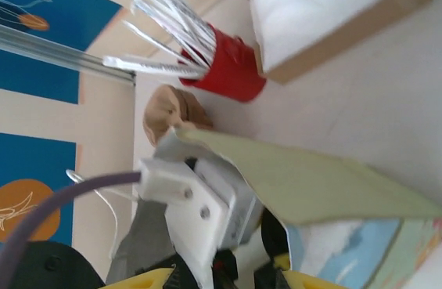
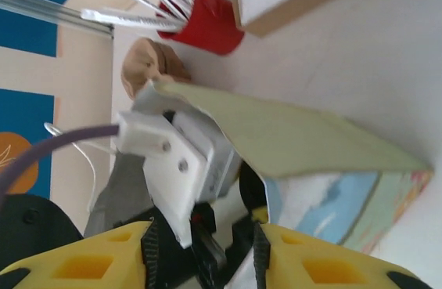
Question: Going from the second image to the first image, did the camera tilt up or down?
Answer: up

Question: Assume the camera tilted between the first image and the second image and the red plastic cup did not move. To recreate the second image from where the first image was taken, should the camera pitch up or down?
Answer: down

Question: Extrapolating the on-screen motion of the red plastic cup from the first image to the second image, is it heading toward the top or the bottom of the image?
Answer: the top

